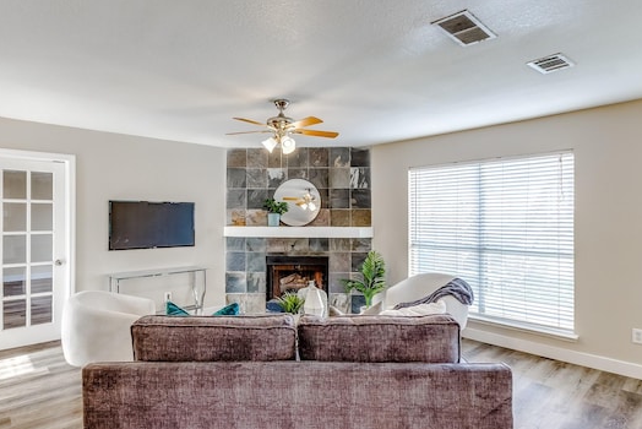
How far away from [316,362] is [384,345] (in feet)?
1.10

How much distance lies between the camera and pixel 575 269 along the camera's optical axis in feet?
12.3

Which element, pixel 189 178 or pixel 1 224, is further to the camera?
pixel 189 178

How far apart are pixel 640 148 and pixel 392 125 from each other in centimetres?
208

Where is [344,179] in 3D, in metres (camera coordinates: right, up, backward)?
(0.31, 0.47, -5.40)

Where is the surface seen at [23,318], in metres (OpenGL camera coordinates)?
(-3.06, -1.06, -3.98)

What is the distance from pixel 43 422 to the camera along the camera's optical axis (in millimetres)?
2499

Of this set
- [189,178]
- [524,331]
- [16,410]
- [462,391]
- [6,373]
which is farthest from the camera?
[189,178]

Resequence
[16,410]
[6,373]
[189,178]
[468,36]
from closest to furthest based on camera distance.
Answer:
[468,36]
[16,410]
[6,373]
[189,178]

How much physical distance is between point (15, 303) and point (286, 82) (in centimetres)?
355

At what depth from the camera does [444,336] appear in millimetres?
1946

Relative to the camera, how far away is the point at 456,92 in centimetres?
316

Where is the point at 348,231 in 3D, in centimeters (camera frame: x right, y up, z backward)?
(35, -22, -523)

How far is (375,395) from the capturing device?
182 cm

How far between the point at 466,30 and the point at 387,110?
1.56m

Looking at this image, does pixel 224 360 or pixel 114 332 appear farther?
pixel 114 332

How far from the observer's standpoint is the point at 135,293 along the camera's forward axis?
4676mm

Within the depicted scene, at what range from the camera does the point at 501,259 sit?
4.27 m

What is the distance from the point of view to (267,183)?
546 centimetres

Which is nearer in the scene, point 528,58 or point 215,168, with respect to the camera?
point 528,58

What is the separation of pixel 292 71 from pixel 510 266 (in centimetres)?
303

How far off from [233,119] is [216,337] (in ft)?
8.28

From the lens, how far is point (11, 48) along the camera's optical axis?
2.22m
